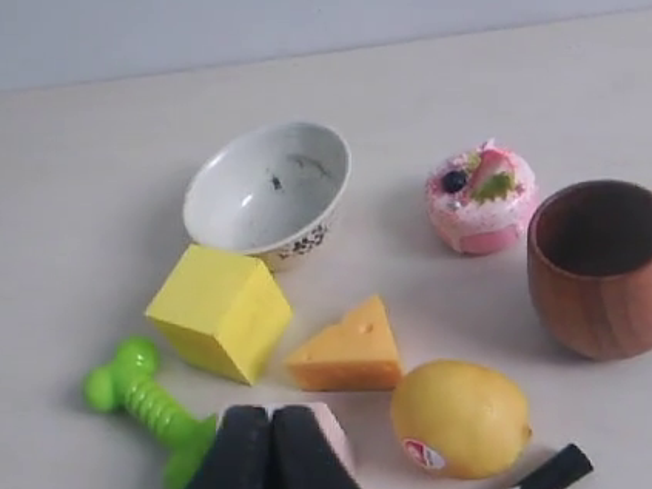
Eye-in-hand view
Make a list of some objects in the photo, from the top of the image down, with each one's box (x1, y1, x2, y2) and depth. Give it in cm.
white bowl: [183, 122, 351, 271], 59.9 cm
pink toy cupcake: [425, 140, 538, 255], 46.9 cm
yellow cube: [145, 244, 293, 384], 46.2 cm
orange cheese wedge: [285, 296, 402, 392], 44.3 cm
yellow lemon: [392, 359, 532, 480], 36.8 cm

